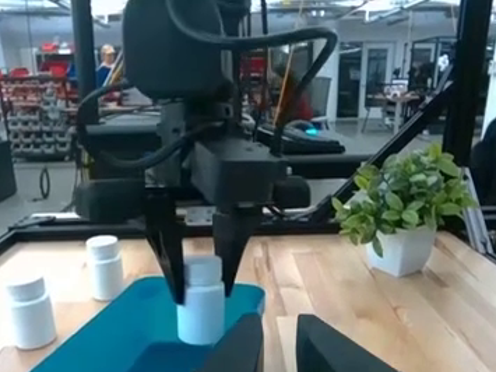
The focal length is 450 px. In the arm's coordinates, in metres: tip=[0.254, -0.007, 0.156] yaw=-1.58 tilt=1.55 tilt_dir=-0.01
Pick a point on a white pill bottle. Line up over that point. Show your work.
White pill bottle: at (200, 304)
Where the gripper would land: below the image
Offset right in the image ≈ -0.043 m
Offset up in the image ≈ 0.236 m
Image right, in the arm's axes = (cos(yaw), sin(yaw)) = (cos(-1.58), sin(-1.58)) = (-0.009, -1.000)
Image up, in the arm's axes = (-sin(yaw), cos(yaw)) = (1.000, -0.009)
Move = offset right * image right + offset up * image up = -0.043 * (-0.009, -1.000) + 0.236 * (1.000, -0.009) = (0.236, 0.041) m
Goal = tip + move = (0.254, -0.007) + (0.236, 0.041) = (0.490, 0.034) m
Length of the move = sqrt(0.236^2 + 0.041^2) = 0.240 m
Lined up before the move (within 0.02 m)? 0.240 >= 0.02, so no
